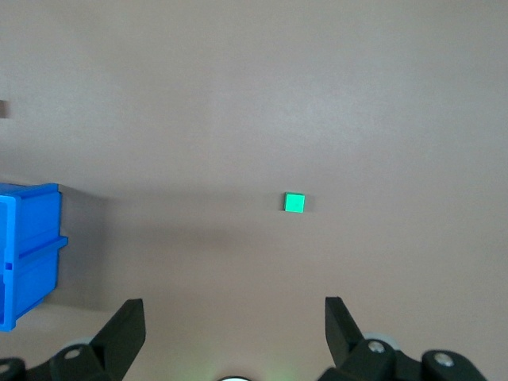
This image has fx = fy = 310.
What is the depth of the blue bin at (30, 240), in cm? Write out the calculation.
True size: about 24.6 cm
Edges: (33, 186), (33, 306)
Size in the image = 306 - 186 = 120 px
Distance = focal length * true size / size in the image = 310 * 24.6 / 120 = 63.5 cm
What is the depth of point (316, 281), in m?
0.674
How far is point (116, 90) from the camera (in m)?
0.625
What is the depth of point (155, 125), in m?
0.634
